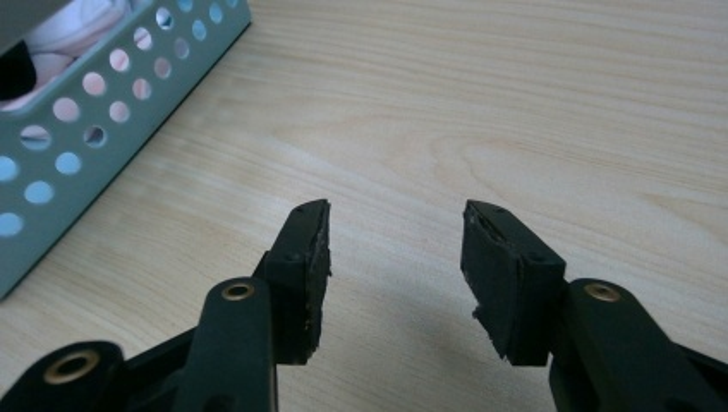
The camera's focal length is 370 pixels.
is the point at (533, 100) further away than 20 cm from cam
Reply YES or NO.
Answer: NO.
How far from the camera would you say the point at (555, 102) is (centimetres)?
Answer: The depth of the point at (555, 102) is 16.7 cm.
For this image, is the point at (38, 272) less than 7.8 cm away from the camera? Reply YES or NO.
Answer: NO.
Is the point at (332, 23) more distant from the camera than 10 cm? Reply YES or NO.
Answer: YES.
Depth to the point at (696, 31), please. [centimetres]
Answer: Relative to the camera, the point at (696, 31) sits at a depth of 18.1 cm.
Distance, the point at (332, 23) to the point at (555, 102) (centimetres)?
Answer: A string stretched from the point at (332, 23) to the point at (555, 102) would measure 13.1 cm.
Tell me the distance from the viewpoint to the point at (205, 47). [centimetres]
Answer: From the lens, the point at (205, 47) is about 19.5 cm away.
